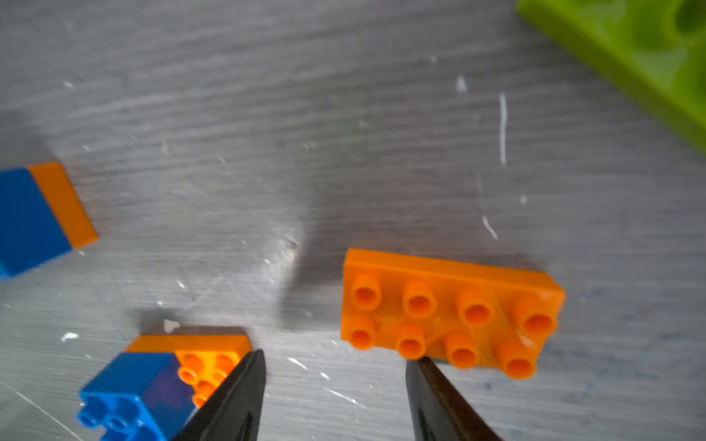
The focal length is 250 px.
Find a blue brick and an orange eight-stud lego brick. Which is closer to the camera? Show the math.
Blue brick: pixel (136, 397), depth ≈ 9.8 cm
Orange eight-stud lego brick: pixel (467, 314), depth ≈ 7.1 cm
Comparison: 7.1 < 9.8
Closer: orange eight-stud lego brick
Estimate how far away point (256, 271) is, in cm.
9.8
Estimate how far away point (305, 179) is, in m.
0.080
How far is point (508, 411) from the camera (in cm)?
10.0
